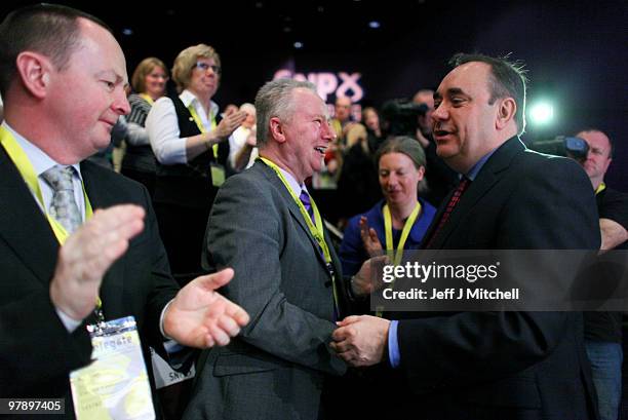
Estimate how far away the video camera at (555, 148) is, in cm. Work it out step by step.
Edge pixels: (531, 142), (587, 156)
True span ≈ 25.0 cm
Apparent span = √((587 − 531)² + (156 − 142)²) = 58 px
Focal length ≈ 560 px
Distance from the camera = focal length × true span / apparent span = 560 × 25.0 / 58 = 241.4 cm
